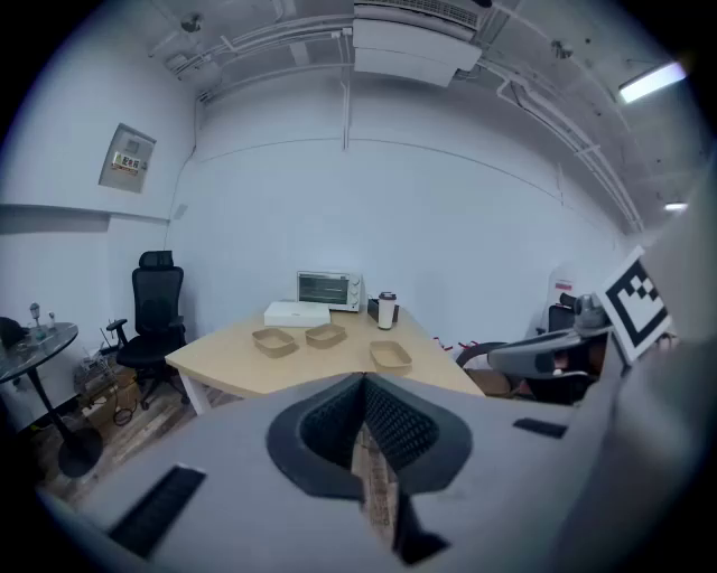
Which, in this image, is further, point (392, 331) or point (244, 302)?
point (244, 302)

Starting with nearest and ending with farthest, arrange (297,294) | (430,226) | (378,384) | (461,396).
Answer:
(461,396) < (378,384) < (297,294) < (430,226)

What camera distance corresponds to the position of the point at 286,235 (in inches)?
49.04

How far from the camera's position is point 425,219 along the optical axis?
120.5cm

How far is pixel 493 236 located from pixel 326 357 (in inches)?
62.16

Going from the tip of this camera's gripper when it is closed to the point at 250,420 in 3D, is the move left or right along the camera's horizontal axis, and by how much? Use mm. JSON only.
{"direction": "left", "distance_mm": 51}

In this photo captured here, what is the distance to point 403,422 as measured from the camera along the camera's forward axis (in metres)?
0.066

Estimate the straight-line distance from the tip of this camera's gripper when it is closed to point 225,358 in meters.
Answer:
0.588

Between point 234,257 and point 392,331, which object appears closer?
point 392,331

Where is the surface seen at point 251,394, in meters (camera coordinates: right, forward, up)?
(-0.277, 0.343, -0.275)

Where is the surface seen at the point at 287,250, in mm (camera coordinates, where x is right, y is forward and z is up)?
(-577, 1260, 292)

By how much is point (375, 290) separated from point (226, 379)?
3.517ft

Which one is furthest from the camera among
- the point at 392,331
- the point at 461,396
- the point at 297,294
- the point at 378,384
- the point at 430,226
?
the point at 430,226

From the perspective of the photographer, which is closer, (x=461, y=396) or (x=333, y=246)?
(x=461, y=396)

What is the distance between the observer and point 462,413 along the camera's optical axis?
0.053m

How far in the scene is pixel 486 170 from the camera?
3.759 feet

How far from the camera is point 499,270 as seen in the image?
1.238 meters

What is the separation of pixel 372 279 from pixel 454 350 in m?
0.888

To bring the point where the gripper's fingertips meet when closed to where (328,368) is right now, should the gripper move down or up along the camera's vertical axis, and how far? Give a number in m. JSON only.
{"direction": "down", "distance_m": 0.201}

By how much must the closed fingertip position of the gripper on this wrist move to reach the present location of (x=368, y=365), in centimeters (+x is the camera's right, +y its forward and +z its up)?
(1.7, 41.1, -20.4)

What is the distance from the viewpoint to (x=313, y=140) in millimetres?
1150

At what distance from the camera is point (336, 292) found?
1057mm

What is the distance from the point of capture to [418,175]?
3.833 ft

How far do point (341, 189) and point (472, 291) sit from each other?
1345 millimetres

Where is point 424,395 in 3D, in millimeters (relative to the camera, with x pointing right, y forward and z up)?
(32, 73, -54)

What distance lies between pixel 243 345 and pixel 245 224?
116.1cm

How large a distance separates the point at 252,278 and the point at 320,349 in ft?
3.568
